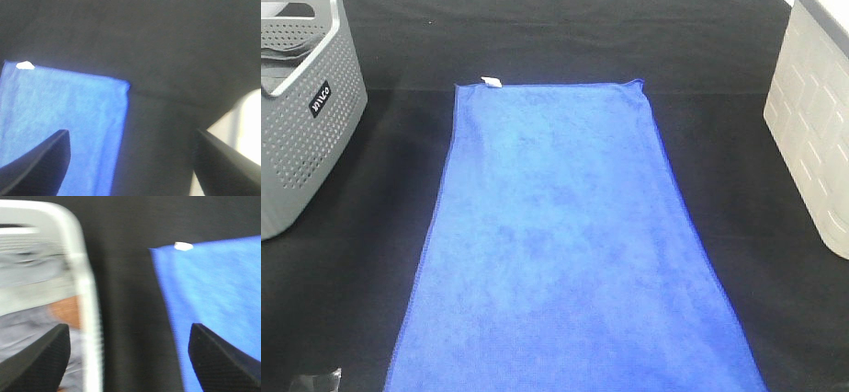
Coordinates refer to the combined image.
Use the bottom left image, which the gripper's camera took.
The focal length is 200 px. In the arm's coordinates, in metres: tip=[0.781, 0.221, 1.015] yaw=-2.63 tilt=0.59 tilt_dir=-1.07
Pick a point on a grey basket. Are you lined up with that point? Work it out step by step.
Grey basket: pixel (85, 290)
Going straight down, the gripper lands at: (125, 333)
Offset right in the picture ≈ -0.055 m
Offset up in the picture ≈ 0.059 m
Picture right, in the arm's axes = (cos(yaw), sin(yaw)) = (cos(-2.63), sin(-2.63)) = (-0.872, -0.490)
Picture up, in the arm's axes = (-sin(yaw), cos(yaw)) = (0.490, -0.872)
Move = offset right · picture right + offset up · picture up = -0.055 · (-0.872, -0.490) + 0.059 · (0.490, -0.872) = (0.077, -0.024) m
Target = tip + move = (0.781, 0.221) + (0.077, -0.024) = (0.858, 0.197) m
Distance to move = √(0.077² + (-0.024)²) = 0.081 m
Lined up (within 0.02 m)? 0.081 ≥ 0.02, so no
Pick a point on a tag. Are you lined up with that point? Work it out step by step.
Tag: pixel (183, 246)
Going straight down, the gripper lands at: (125, 333)
Offset right in the picture ≈ 0.127 m
Offset up in the picture ≈ 0.187 m
Picture right, in the arm's axes = (cos(yaw), sin(yaw)) = (cos(-2.63), sin(-2.63)) = (-0.872, -0.490)
Picture up, in the arm's axes = (-sin(yaw), cos(yaw)) = (0.490, -0.872)
Move = offset right · picture right + offset up · picture up = 0.127 · (-0.872, -0.490) + 0.187 · (0.490, -0.872) = (-0.019, -0.225) m
Target = tip + move = (0.781, 0.221) + (-0.019, -0.225) = (0.762, -0.004) m
Distance to move = √((-0.019)² + (-0.225)²) = 0.226 m
Lined up (within 0.02 m)? 0.226 ≥ 0.02, so no
